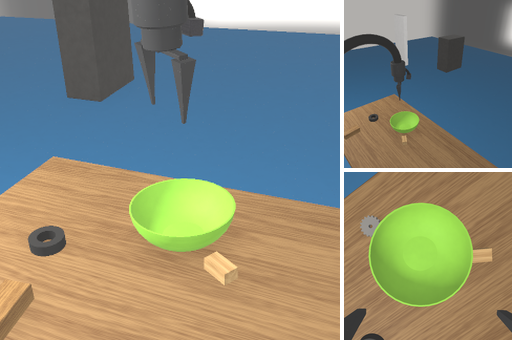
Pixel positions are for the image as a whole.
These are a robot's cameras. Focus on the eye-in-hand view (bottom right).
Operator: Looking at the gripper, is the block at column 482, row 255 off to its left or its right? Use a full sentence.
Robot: To center on the block at column 482, row 255, the arm must translate right.
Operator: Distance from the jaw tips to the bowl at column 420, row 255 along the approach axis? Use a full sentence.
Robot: Counting only the direction the gripper points, the bowl at column 420, row 255 is ahead of the jaw tips by 22.9cm.
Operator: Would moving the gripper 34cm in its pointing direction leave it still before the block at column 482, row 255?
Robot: no
